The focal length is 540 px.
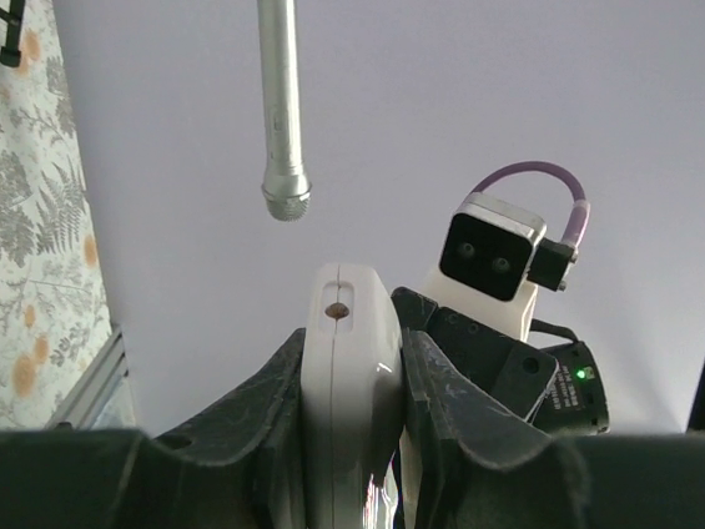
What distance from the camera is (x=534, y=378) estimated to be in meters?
0.225

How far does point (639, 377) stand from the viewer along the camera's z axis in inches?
34.34

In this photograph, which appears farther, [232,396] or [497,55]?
[497,55]

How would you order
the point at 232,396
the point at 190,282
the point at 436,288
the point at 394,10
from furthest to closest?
the point at 190,282, the point at 394,10, the point at 436,288, the point at 232,396

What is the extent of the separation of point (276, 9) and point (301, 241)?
14.68 inches

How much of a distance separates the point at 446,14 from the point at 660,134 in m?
0.345

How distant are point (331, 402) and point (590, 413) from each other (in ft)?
0.812

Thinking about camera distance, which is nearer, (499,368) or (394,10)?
(499,368)

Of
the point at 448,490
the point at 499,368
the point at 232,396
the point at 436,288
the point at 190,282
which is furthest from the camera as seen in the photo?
the point at 190,282

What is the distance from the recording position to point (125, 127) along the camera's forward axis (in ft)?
2.234

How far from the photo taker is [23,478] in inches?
1.29

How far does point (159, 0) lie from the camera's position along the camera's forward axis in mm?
645

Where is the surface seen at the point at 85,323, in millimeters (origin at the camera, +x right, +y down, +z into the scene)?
(-317, 71, 646)

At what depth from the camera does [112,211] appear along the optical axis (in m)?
0.709

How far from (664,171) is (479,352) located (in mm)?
667

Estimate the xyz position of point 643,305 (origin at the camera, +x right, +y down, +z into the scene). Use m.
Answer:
(0.460, 0.064, 0.826)

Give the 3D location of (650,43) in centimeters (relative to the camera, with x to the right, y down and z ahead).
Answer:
(39.3, -29.2, 69.1)

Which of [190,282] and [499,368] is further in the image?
[190,282]

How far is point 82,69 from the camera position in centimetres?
65.3

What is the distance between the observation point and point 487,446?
0.070m

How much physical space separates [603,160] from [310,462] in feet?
2.496

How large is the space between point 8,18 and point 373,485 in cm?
49.9

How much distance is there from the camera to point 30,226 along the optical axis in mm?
531
